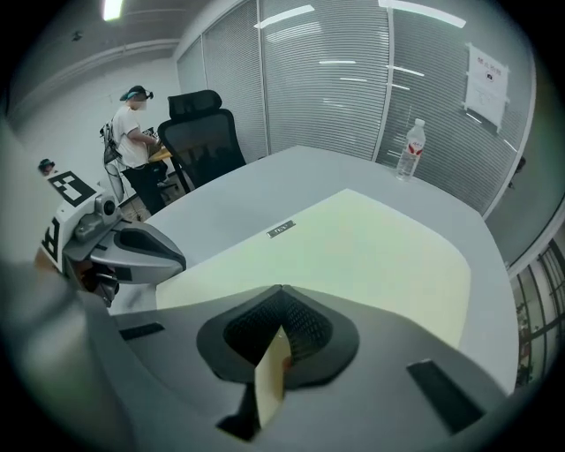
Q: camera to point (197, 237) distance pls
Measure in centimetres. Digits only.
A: 22.2
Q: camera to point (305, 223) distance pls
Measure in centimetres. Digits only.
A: 16.0
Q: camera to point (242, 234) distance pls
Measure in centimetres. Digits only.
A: 22.8
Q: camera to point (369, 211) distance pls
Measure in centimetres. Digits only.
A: 16.9
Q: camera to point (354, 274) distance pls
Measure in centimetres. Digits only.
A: 12.2
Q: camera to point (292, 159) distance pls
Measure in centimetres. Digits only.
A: 50.0
